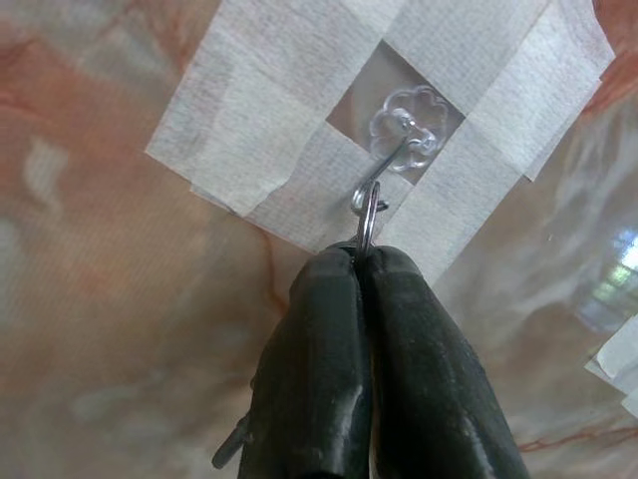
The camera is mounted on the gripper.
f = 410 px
Q1. Distance of the point at 282,30 from the lens in cm?
A1. 9.2 cm

Q2. How far away does the point at 491,87 sit from the point where this was shot in cm?
A2. 11.3 cm

Q3. What distance is the taped hook seen at 404,135 from the camera at in cm?
A3. 11.2 cm

Q4. How do the point at 263,224 and the point at 358,308 compare, which is closer to the camera?
A4. The point at 358,308

Q5. The point at 200,40 — depth in cm?
A5. 8.9 cm

Q6. Would you say the point at 25,100 lies more than 20 cm from where the camera is?
A6. No

Q7. How far does the camera sit from the point at 481,16 in cm?
A7. 10.3 cm

